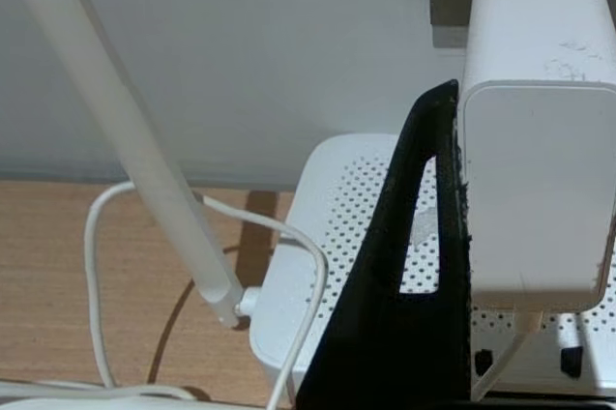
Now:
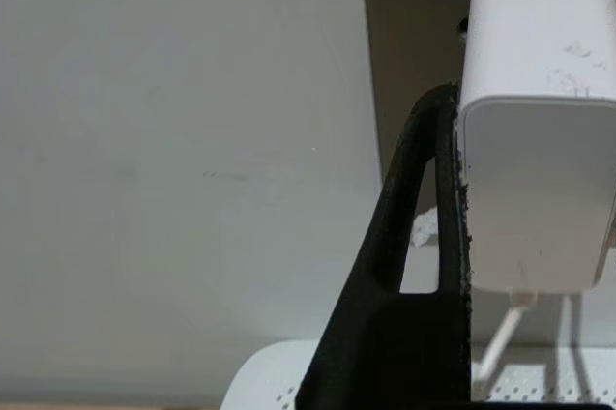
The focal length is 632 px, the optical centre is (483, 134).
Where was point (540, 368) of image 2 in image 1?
hidden
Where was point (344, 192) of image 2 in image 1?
[399, 1]
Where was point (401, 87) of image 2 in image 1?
out of view
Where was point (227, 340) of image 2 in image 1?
[302, 132]
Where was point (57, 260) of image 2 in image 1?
[174, 59]
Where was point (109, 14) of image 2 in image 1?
out of view
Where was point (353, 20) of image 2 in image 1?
out of view
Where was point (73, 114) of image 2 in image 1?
out of view
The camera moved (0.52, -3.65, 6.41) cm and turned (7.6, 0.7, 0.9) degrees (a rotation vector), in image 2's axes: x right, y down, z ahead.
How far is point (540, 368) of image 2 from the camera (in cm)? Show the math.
Same point in image 1: hidden, so can't triangulate
Depth ~ 22.5 cm
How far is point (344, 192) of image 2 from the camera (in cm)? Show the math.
Same point in image 1: (399, 1)
Lens distortion: small
Without the rotation = (399, 1) rotated by (-7.6, -0.7, -0.9) degrees = (391, 88)
Shift in y = 88 - 192 = -104 px
Pixels from centre = 88 - 134 = -46 px
Depth = (focal length * move down - pixels from centre * move ahead) / shift = (632 * (-3.65) - (-46) * 6.41) / (-104) = (-2306.8 - (-294.86)) / (-104) = -2011.94 / (-104) = 19.3 cm
